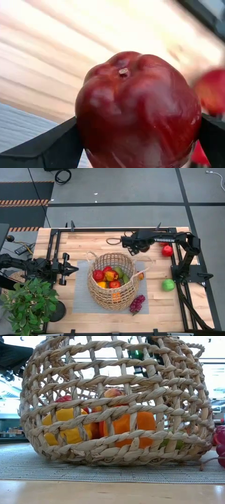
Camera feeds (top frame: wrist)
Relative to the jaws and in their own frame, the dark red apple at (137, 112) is 0.7 centimeters to the left, 2.1 centimeters up and 3.1 centimeters back.
